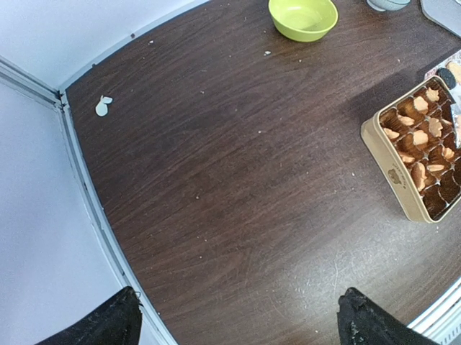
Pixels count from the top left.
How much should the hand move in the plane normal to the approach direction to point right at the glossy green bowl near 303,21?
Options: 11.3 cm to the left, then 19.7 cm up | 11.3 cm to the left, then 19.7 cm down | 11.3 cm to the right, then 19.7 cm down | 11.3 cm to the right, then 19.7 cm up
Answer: 11.3 cm to the right, then 19.7 cm up
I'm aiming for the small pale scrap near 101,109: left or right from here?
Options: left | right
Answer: left
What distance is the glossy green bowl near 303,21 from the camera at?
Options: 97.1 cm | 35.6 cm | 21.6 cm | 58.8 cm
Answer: 35.6 cm
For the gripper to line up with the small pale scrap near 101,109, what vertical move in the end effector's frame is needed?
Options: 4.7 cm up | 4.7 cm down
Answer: 4.7 cm up
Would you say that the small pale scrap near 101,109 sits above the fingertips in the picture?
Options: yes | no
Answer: yes
